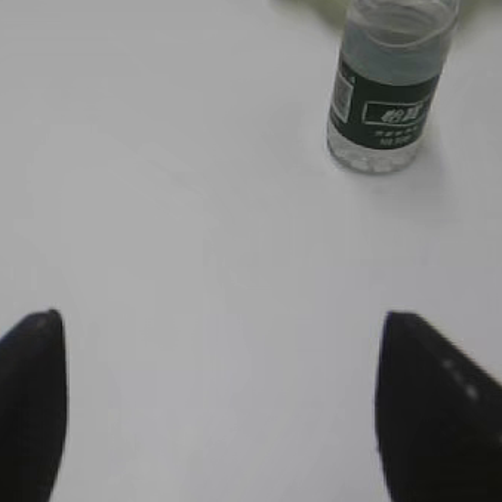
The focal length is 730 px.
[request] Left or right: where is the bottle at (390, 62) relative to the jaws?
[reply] right
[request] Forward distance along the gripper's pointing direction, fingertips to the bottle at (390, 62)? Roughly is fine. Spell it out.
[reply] twenty-eight centimetres
